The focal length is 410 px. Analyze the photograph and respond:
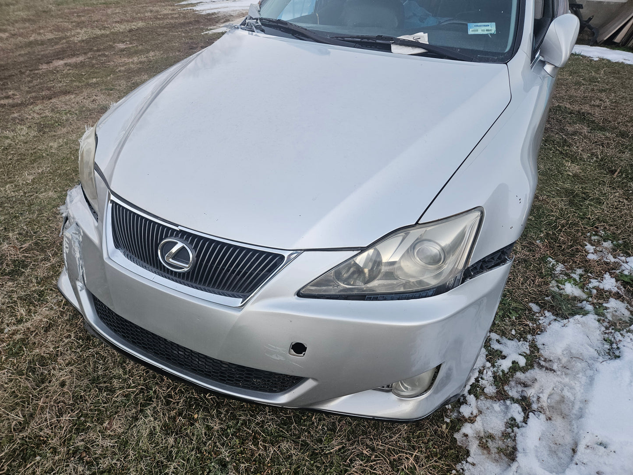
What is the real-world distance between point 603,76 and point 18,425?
22.1 ft

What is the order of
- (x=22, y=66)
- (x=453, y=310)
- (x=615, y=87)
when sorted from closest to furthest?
1. (x=453, y=310)
2. (x=615, y=87)
3. (x=22, y=66)

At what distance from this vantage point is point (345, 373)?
120cm

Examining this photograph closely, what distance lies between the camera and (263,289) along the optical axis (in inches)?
46.1

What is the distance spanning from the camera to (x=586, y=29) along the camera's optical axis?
280 inches

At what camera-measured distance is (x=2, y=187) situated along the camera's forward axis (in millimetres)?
3090

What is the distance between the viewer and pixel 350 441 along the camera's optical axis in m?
1.54

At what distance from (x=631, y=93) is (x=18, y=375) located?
615 centimetres

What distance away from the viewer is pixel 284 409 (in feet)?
4.49

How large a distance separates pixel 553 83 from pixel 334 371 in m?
2.18

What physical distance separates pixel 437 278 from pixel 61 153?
3.64 metres

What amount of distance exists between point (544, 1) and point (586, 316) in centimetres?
210

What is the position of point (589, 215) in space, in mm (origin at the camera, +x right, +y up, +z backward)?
(1817, 147, -2738)

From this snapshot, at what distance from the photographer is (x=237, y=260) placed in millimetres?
1203

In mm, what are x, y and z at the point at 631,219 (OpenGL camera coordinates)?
(2052, 115, -2680)

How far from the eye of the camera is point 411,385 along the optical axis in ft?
4.23

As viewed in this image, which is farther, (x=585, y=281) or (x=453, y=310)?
(x=585, y=281)

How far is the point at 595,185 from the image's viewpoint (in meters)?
3.06

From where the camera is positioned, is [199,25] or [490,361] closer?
[490,361]

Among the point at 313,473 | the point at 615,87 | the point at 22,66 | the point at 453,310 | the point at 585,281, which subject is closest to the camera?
the point at 453,310

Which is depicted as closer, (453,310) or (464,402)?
(453,310)

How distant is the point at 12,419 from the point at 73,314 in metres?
0.55

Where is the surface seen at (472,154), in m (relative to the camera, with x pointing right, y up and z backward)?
(0.52, 0.28, -1.38)
